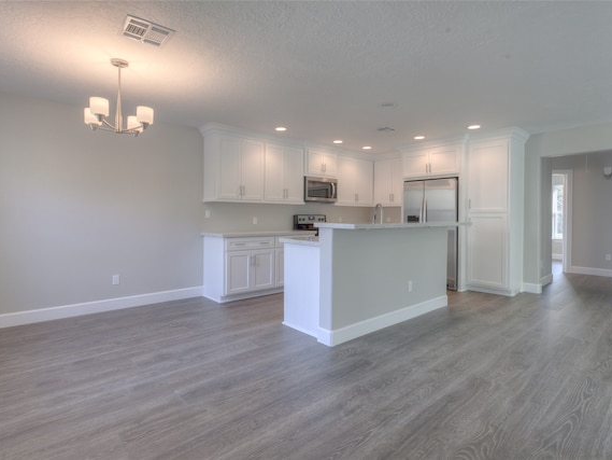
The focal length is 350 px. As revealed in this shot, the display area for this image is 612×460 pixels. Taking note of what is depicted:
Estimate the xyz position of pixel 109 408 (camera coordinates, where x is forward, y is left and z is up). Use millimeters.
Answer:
(2097, 1182, -1072)

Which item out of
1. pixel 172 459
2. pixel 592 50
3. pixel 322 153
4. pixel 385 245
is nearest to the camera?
pixel 172 459

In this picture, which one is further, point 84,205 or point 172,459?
point 84,205

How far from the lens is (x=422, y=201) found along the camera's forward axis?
5.64 m

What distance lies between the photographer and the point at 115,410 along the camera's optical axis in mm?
2074

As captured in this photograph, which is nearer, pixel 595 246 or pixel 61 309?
pixel 61 309

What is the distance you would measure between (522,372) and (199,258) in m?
3.97

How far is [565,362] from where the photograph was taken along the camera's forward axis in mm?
2732

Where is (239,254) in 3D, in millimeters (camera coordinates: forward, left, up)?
(4633, 885, -329)

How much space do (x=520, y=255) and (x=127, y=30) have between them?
5.45 meters

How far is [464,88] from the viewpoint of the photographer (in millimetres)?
3284

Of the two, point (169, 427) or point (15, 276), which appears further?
point (15, 276)

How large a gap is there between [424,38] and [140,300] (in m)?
4.17

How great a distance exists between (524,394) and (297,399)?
4.83 feet

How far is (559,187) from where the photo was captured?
8.56 metres

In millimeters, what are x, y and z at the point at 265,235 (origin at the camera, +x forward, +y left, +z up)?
(4901, 574, -76)

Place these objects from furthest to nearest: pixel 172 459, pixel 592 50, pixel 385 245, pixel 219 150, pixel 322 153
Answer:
pixel 322 153 > pixel 219 150 > pixel 385 245 > pixel 592 50 > pixel 172 459

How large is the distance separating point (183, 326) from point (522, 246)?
15.8 feet

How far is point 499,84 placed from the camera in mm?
3175

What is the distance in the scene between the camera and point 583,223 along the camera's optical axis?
271 inches

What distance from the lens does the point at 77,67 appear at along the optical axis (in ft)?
9.51

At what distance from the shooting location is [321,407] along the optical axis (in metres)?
2.10

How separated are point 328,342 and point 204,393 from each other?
3.87ft
